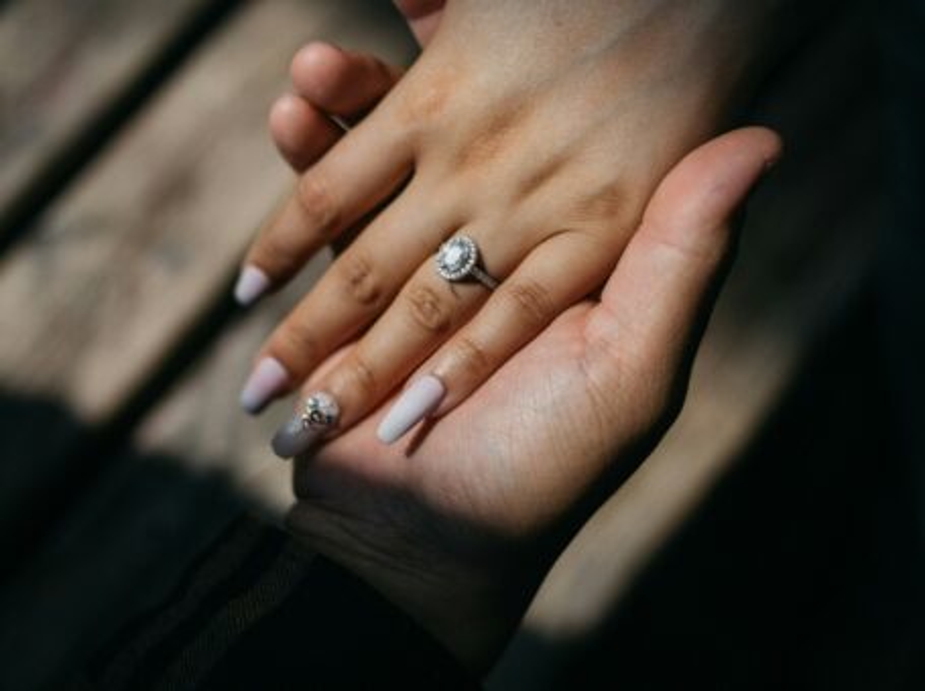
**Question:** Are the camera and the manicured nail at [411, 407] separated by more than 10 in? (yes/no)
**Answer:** yes

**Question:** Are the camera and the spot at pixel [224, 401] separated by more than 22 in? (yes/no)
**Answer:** no

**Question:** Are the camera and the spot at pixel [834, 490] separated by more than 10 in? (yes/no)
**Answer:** yes

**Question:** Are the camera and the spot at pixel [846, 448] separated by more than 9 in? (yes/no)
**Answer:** yes

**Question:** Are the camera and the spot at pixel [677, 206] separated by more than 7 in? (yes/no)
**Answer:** yes

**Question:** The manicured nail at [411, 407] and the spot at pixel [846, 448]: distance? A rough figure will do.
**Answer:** Roughly 18 cm in a straight line.

